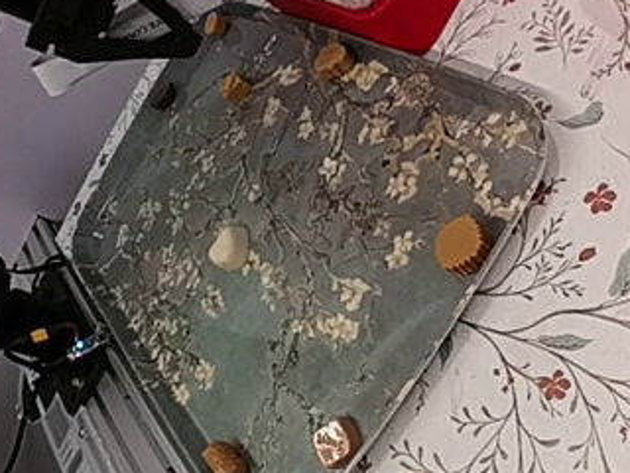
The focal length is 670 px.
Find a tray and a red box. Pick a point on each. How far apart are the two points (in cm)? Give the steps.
Tray: at (345, 172), depth: about 44.6 cm
Red box: at (406, 18), depth: about 41.5 cm
Gap across the image: about 10.5 cm
Depth gap = 44.6 - 41.5 = 3.1 cm
Straight-line distance = sqrt(gap across the image^2 + depth gap^2) = sqrt(10.5^2 + 3.1^2) = 10.9 cm
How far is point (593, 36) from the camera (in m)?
0.342
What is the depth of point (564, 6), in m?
0.365
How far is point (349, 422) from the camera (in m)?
0.365
